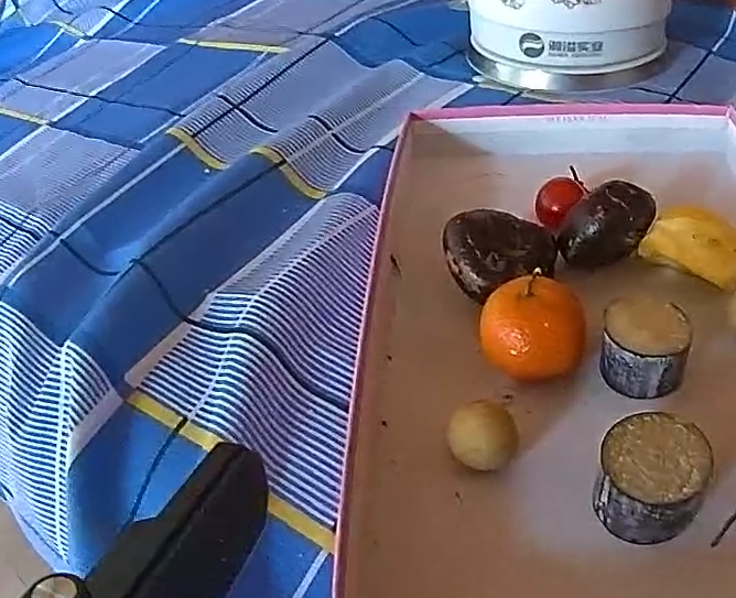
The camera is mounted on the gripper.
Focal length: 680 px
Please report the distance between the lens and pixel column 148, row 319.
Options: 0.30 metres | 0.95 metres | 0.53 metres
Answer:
0.30 metres
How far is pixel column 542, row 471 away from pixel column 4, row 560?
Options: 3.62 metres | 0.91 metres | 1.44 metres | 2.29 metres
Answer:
0.91 metres
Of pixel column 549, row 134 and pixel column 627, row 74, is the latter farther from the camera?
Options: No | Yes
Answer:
Yes
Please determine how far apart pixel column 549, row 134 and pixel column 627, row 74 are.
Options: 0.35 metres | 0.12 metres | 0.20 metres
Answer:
0.12 metres
